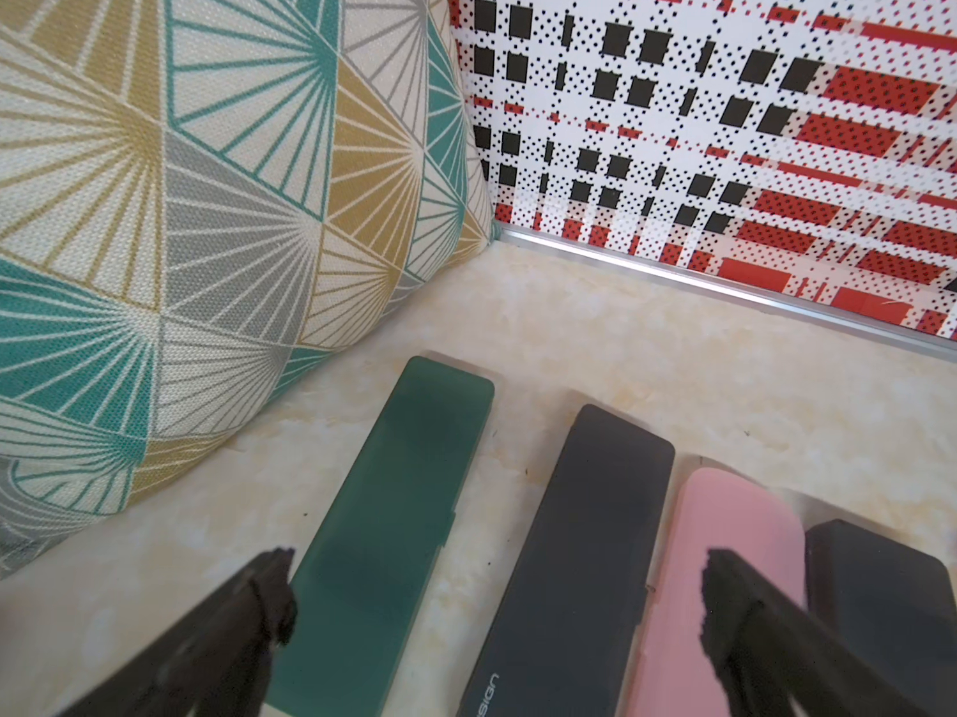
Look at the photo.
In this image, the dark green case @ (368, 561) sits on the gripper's left.
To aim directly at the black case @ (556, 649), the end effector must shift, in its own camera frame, down.
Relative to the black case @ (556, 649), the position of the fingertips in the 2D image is higher.
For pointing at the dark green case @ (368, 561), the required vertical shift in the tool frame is down.
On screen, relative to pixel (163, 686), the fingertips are higher.
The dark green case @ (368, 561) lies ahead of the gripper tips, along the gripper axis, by 98 mm.
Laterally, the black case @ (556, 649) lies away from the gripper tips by 33 mm to the right.
